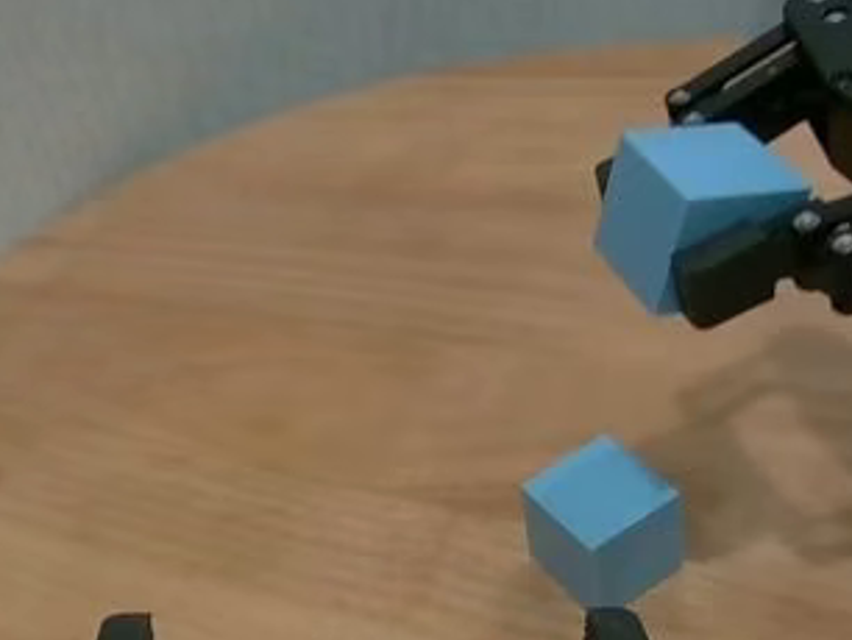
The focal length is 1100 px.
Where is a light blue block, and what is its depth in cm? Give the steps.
Position in the image: (691, 182)
Edges: (605, 260), (752, 136)
Size in the image = sqrt((752 - 605)**2 + (260 - 136)**2) = 192 px
Actual size ~ 4.1 cm
Depth = focal length * actual size / size in the image = 1100 * 4.1 / 192 = 23.5 cm
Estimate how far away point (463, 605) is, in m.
0.311
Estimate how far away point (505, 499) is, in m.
0.337
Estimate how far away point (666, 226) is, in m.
0.230
